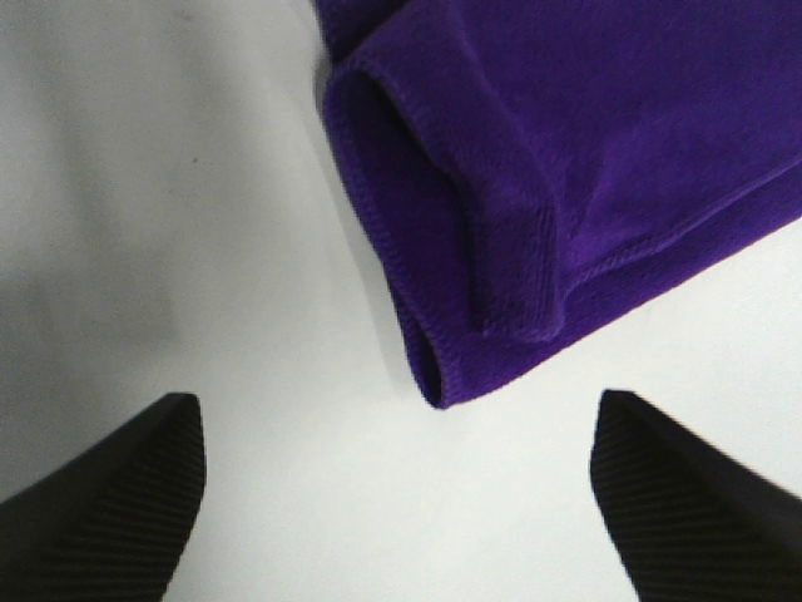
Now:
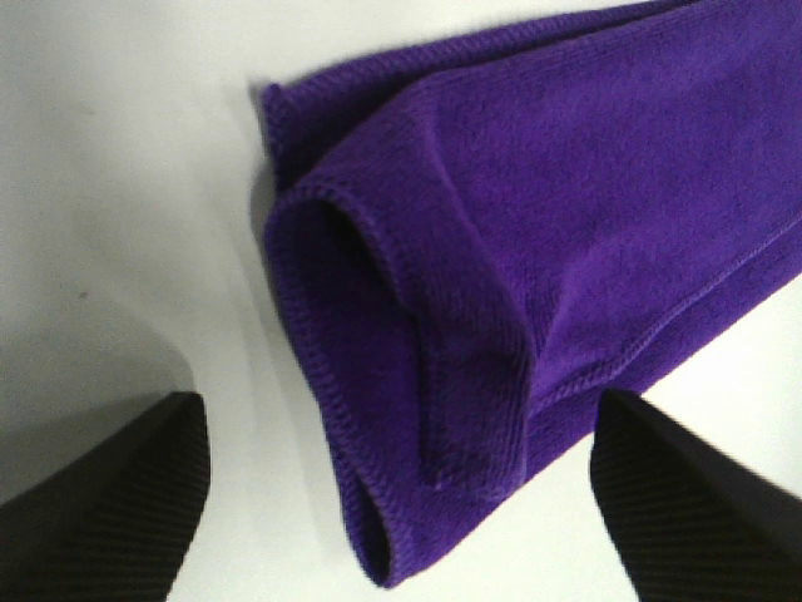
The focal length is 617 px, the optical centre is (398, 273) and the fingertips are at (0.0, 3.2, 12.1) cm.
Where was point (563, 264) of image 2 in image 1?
[602, 139]
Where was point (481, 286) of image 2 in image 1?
[501, 144]
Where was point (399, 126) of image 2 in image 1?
[424, 7]
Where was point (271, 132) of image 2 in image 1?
[325, 25]
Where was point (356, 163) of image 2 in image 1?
[385, 39]
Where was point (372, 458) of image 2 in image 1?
[424, 300]
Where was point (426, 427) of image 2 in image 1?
[474, 283]
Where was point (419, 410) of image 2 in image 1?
[468, 270]
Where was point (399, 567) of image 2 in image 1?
[448, 388]
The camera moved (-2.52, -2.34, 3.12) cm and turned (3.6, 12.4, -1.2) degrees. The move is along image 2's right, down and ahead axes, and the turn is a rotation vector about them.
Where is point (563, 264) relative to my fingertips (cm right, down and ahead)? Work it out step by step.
In image 1: (602, 139)
Lens distortion: small
With the camera's turn undone = (602, 139) rotated by (-3.6, -12.4, 1.2) degrees = (462, 187)
Parallax in x = 462 - 563 = -101 px
Pixels from centre = 462 - 398 = 64 px
Depth = (focal length × move right - pixels from centre × move ahead) / parallax = (617 × (-2.52) - 64 × 3.12) / (-101) = (-1554.84 - 199.68) / (-101) = -1754.52 / (-101) = 17.4 cm
Right of the camera = (x - centre x) × depth / focal length = (563 - 398) × 17.4 / 617 = 4.7 cm
Down from the camera = (y - centre y) × depth / focal length = (264 - 273) × 17.4 / 617 = -0.3 cm
From the fingertips = (right, down, depth) - fingertips = (4.7, -0.3, 17.4) - (0.0, 3.2, 12.1) = (4.7, -3.5, 5.3) cm
If I closed now, would that point be between the fingertips? no
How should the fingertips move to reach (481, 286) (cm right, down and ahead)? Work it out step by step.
In image 1: (501, 144)
Lens distortion: small
With the camera's turn undone = (501, 144) rotated by (-3.6, -12.4, 1.2) degrees = (368, 186)
Parallax in x = 368 - 481 = -113 px
Pixels from centre = 368 - 398 = -30 px
Depth = (focal length × move right - pixels from centre × move ahead) / parallax = (617 × (-2.52) - (-30) × 3.12) / (-113) = (-1554.84 - (-93.6)) / (-113) = -1461.24 / (-113) = 12.9 cm
Right of the camera = (x - centre x) × depth / focal length = (481 - 398) × 12.9 / 617 = 1.7 cm
Down from the camera = (y - centre y) × depth / focal length = (286 - 273) × 12.9 / 617 = 0.3 cm
From the fingertips = (right, down, depth) - fingertips = (1.7, 0.3, 12.9) - (0.0, 3.2, 12.1) = (1.7, -2.9, 0.8) cm
If I closed now, would that point be between the fingertips? no
